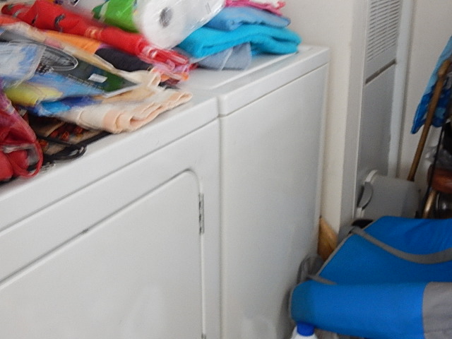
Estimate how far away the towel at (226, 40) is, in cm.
171.3
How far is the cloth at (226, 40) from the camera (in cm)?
171.3
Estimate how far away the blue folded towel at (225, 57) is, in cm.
161.5
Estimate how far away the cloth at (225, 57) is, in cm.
161.5
